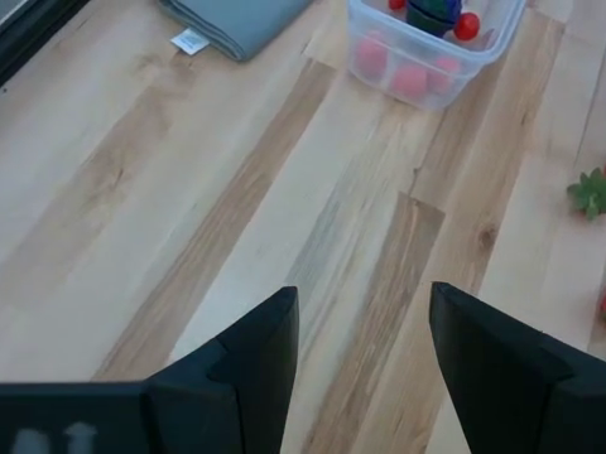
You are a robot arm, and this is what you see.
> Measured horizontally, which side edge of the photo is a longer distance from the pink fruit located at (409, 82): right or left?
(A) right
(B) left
B
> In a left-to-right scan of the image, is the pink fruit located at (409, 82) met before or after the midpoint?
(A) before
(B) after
B
